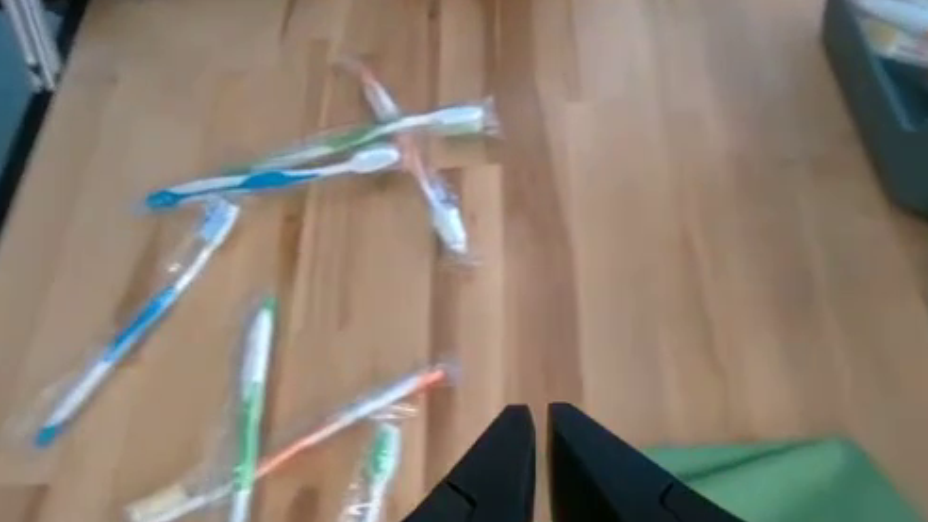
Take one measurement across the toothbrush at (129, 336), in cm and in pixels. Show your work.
True size ≈ 18.3 cm
Opposite edges: (46, 446), (230, 204)
Size in the image = sqrt((230 - 46)^2 + (446 - 204)^2) = 304 px
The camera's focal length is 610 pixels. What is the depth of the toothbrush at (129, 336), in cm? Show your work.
Distance = focal length * true size / size in the image = 610 * 18.3 / 304 = 36.7 cm
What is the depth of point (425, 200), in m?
0.397
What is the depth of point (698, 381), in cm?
32.7
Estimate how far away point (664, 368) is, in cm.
33.2
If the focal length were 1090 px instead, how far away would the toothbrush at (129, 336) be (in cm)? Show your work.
Distance = focal length * true size / size in the image = 1090 * 18.3 / 304 = 65.6 cm
